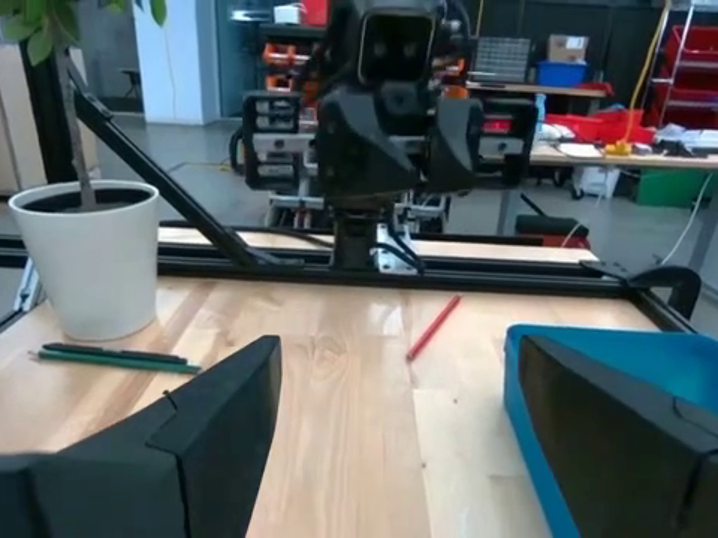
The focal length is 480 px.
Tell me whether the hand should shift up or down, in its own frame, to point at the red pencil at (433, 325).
down
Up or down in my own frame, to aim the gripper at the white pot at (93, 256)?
down
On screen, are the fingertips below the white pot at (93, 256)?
yes
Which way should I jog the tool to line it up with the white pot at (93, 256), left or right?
left
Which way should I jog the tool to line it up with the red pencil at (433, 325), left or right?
right
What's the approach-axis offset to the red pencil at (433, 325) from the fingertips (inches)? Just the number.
15.3
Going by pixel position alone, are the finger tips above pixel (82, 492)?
yes
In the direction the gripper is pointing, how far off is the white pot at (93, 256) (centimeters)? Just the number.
31.8
